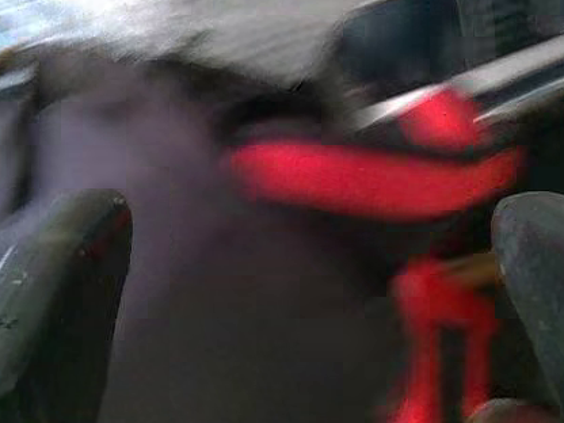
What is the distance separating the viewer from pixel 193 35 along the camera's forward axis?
24.1cm

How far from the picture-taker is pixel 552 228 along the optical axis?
3.33 inches

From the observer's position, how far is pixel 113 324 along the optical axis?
0.301 ft

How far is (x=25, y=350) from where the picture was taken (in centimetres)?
6.2

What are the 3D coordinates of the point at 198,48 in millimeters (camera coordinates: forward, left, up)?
(249, 38, 75)

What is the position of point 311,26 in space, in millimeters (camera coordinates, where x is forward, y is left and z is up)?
(266, -14, 91)

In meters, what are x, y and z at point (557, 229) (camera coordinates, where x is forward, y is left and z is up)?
(0.084, -0.041, -0.003)

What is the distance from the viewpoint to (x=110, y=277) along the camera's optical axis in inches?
3.43

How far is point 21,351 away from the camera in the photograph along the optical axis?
0.202 feet

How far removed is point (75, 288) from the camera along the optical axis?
7.3 cm

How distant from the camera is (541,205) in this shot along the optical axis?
90mm

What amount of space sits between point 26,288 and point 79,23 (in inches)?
7.24

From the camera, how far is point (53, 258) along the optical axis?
7.1cm
